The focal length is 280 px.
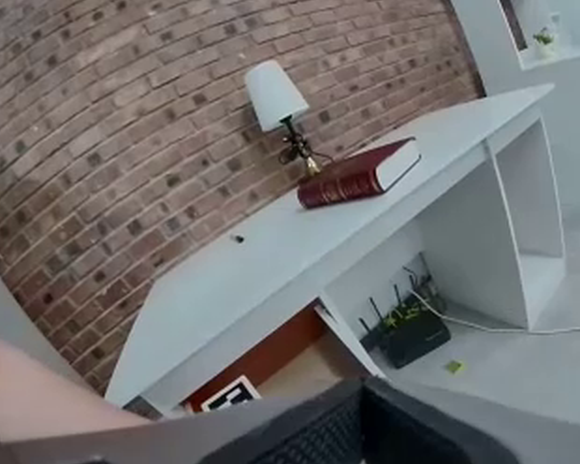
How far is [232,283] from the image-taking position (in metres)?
0.468

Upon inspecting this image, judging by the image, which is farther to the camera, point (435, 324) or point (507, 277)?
point (435, 324)

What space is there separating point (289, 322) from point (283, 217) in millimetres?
257

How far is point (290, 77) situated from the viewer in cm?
94.1

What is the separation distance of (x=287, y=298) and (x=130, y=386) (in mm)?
249

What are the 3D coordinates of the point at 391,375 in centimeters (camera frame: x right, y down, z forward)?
(36.0, 54.1, 93.0)

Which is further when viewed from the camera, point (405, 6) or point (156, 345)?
point (405, 6)

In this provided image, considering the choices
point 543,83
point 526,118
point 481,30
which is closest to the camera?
point 526,118

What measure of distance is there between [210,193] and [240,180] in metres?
0.104

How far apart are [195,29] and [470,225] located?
1.079 m

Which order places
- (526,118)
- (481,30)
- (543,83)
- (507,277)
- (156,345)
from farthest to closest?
(481,30)
(543,83)
(507,277)
(526,118)
(156,345)

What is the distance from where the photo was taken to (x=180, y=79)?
0.842m

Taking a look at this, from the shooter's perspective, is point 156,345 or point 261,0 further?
point 261,0

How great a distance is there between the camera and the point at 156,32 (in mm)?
794

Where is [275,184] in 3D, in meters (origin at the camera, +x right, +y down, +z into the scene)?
(-0.050, -0.163, 0.973)

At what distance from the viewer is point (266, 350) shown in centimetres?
50.0

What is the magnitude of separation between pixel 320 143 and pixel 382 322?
2.456 feet

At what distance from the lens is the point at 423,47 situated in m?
1.082

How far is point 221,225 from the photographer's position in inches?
36.80

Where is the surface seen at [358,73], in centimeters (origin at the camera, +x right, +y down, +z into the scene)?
(24.4, -63.0, 101.0)

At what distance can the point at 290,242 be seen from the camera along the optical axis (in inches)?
19.04

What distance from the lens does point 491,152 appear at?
47.7cm

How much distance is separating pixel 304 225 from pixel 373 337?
0.755 metres
